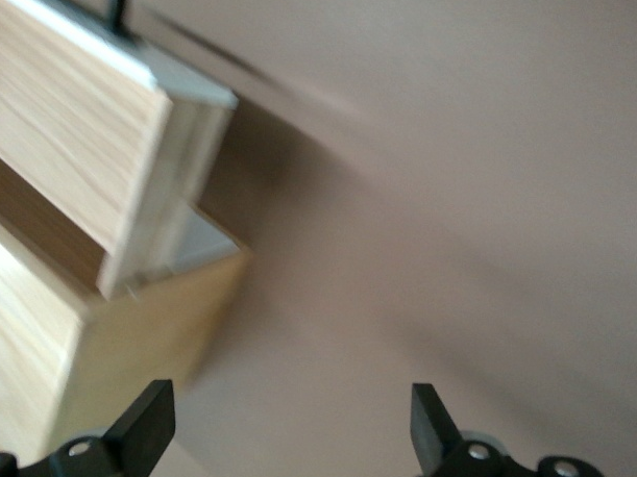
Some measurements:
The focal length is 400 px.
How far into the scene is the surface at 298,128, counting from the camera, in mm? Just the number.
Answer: 371
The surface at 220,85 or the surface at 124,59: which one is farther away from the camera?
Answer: surface at 220,85
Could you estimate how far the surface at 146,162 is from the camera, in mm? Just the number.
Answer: 248
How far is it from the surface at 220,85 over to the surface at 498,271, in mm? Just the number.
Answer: 306
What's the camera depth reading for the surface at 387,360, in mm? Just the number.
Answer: 388
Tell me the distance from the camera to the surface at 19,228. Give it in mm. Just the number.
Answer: 301
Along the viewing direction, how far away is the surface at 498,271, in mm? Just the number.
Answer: 327
